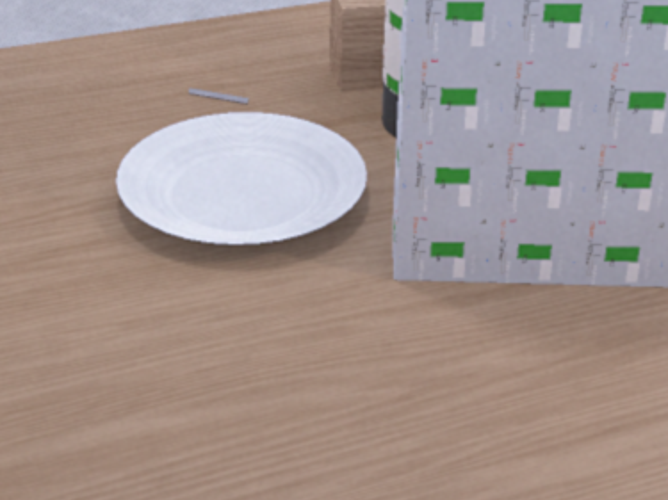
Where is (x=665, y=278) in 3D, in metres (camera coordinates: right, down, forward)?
(0.220, 0.018, 0.835)

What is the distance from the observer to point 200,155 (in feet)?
3.14

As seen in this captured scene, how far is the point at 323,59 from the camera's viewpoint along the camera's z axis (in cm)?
111.5

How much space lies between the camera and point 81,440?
0.71m

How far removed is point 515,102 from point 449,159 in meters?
0.06

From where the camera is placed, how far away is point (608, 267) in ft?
2.73

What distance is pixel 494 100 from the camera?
2.494 feet

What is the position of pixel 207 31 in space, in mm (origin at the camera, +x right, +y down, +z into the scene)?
(-121, -209, 1162)

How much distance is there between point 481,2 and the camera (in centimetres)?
72.3

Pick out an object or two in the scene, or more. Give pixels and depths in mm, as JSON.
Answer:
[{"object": "plate", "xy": [241, 178], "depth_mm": 937}, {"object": "box", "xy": [565, 20], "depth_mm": 728}]

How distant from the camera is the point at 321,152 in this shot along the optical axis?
3.125 feet

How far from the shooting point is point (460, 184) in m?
0.80

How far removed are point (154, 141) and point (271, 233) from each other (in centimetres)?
15.1
